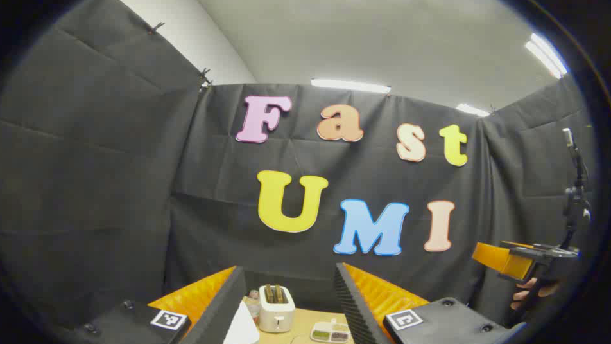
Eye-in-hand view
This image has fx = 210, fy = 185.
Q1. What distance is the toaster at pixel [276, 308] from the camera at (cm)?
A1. Close to 61.5 centimeters.

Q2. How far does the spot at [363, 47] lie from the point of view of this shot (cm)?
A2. Approximately 211.4 centimeters.

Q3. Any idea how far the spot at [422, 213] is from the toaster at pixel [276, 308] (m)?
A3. It's about 0.867 meters.

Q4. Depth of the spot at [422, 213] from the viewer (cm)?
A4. 93.5 centimeters, roughly.

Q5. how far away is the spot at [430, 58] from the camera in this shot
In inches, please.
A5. Maybe 75.0 inches.

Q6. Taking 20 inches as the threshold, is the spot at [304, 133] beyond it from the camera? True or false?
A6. True.

